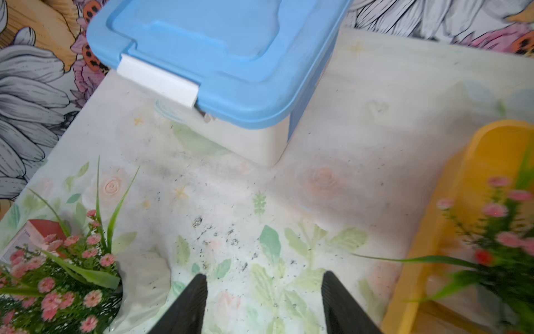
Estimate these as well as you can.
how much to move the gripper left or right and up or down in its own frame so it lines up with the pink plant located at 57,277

You'd move 17.9 cm to the left and 6.0 cm down.

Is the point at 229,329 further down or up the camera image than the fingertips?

The point at 229,329 is further down in the camera image.

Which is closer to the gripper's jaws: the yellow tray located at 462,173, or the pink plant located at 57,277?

It's the pink plant.

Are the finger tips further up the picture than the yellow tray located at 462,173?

No.

